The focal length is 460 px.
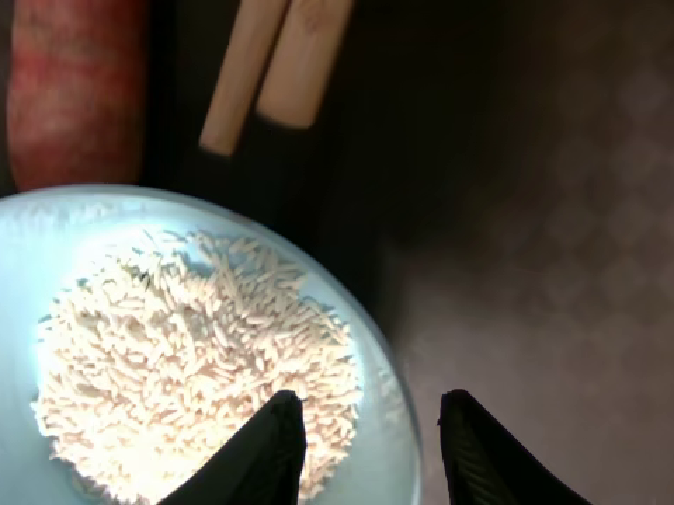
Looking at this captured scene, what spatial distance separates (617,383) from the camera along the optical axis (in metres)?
0.138

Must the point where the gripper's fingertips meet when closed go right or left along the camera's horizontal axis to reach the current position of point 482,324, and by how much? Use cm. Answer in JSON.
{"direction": "right", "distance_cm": 3.9}

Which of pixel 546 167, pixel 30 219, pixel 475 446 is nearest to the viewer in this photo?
pixel 475 446

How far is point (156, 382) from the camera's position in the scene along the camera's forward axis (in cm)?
12.5

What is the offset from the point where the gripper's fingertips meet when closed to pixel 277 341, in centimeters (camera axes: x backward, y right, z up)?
(-3.4, -2.2, 0.9)

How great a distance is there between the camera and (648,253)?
128 mm

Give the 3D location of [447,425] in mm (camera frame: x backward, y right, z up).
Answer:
(-85, 21, -33)

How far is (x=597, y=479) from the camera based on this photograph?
14.5cm

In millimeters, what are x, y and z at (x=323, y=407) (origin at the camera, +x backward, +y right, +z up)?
(-133, -4, -45)

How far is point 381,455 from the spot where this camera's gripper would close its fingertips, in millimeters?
31

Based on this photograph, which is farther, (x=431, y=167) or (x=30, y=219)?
(x=431, y=167)

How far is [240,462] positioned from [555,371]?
0.353 ft

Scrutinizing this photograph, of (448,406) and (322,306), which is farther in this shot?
(322,306)

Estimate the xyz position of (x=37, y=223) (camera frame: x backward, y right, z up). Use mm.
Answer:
(-99, -62, 6)

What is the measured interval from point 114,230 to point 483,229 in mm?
102

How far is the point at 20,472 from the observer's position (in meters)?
0.130

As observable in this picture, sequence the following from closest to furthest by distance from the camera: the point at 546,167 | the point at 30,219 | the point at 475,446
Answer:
the point at 475,446 → the point at 30,219 → the point at 546,167

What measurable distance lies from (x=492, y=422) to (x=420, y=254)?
2.55 inches

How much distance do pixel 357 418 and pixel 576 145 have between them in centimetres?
10.0

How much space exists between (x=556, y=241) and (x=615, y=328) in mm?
34

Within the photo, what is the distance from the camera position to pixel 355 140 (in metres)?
0.126

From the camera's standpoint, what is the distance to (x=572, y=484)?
146 mm

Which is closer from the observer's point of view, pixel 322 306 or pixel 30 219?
pixel 30 219

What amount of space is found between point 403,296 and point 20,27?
11.2 centimetres

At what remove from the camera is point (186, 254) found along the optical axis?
0.128 m

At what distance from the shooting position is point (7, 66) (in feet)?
0.415

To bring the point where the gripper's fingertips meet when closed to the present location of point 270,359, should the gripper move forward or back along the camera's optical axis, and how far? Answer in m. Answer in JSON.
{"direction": "forward", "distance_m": 0.034}
